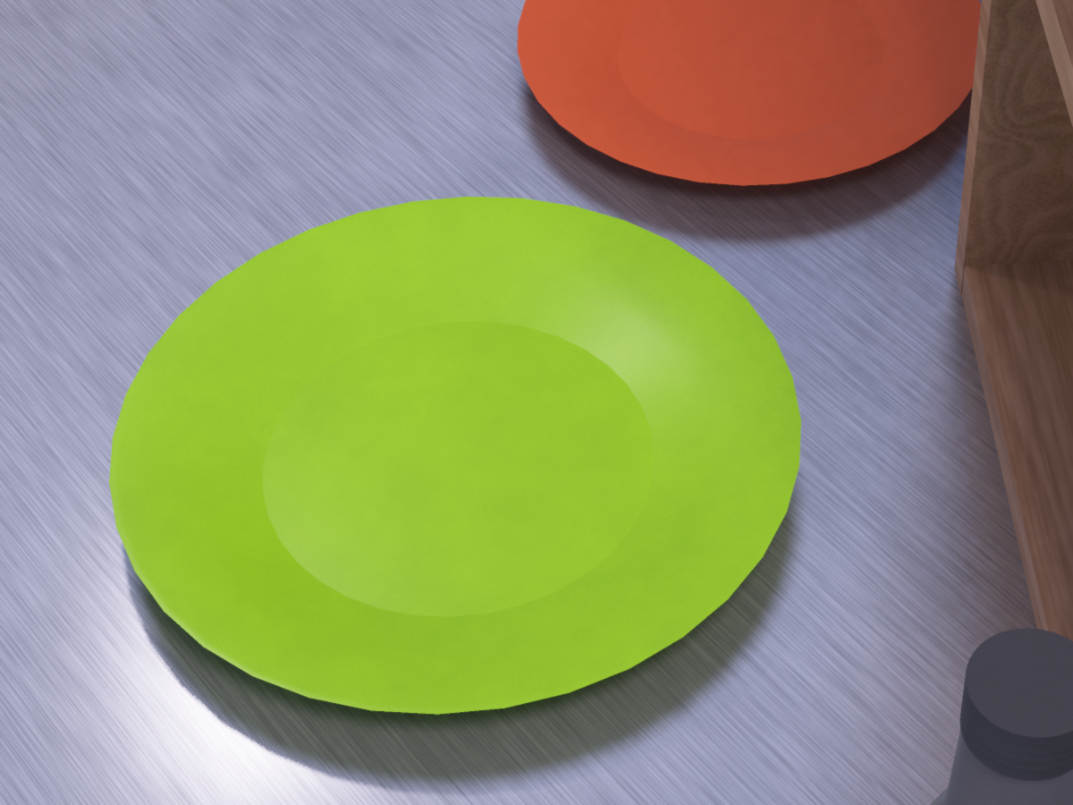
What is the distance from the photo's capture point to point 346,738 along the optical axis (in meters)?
0.804

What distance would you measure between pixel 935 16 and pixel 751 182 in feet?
0.458

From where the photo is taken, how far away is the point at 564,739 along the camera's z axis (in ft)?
2.620

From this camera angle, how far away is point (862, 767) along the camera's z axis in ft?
2.571

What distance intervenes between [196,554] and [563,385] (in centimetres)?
15.9

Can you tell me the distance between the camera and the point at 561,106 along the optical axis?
1001 mm

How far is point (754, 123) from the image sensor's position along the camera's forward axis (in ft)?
3.294

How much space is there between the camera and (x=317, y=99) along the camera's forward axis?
3.407 feet

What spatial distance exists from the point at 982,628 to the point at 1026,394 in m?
0.101

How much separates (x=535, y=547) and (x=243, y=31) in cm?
34.3

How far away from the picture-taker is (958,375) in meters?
0.903

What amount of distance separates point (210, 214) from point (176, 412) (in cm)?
13.0

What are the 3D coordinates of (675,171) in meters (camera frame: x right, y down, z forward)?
(0.057, -0.095, 0.967)

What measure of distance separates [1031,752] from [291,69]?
62.3 cm

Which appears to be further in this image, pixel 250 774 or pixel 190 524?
pixel 190 524

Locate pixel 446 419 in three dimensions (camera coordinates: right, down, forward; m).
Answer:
(-0.034, 0.006, 0.897)

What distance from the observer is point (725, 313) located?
90.6 cm

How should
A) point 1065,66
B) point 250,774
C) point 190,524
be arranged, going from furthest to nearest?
point 190,524
point 250,774
point 1065,66

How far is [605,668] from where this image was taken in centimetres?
79.1

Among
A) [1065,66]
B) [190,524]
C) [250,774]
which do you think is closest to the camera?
[1065,66]

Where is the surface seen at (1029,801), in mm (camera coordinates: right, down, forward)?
(112, 91, 532)

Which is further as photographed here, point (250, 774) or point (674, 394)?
point (674, 394)
